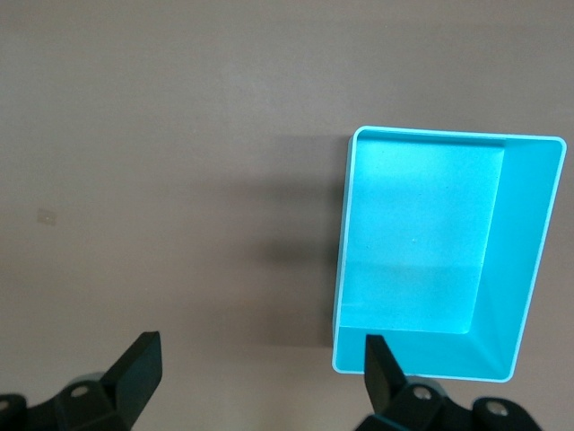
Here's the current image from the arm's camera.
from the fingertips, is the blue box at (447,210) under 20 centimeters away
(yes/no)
no
